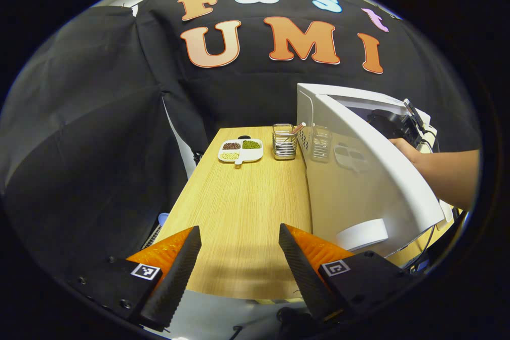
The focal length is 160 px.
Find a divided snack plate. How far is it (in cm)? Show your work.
Position in the image: (248, 154)
Edges: (217, 153), (262, 151)
Size in pixels = sqrt((262 - 217)^2 + (153 - 151)^2) = 45 px
True size ≈ 16.6 cm
Distance = focal length * true size / size in pixels = 160 * 16.6 / 45 = 59.0 cm
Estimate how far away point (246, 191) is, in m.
0.423
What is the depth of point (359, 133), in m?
0.145
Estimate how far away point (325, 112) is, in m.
0.261
